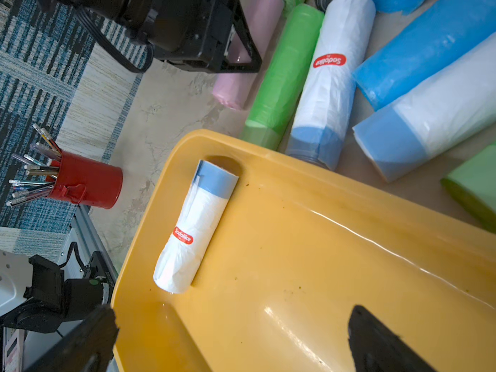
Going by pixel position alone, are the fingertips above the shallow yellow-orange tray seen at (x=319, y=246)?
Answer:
No
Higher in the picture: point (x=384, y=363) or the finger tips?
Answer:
The finger tips
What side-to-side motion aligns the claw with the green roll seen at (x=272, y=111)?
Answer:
Right 41mm
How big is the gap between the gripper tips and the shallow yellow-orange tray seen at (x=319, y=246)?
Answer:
Roughly 144mm
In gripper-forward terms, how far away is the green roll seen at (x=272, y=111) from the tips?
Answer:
Roughly 194mm
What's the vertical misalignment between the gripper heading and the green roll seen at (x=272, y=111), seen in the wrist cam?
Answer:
Up 39mm
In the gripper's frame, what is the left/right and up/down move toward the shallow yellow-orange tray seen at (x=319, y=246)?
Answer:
Right 78mm / down 55mm
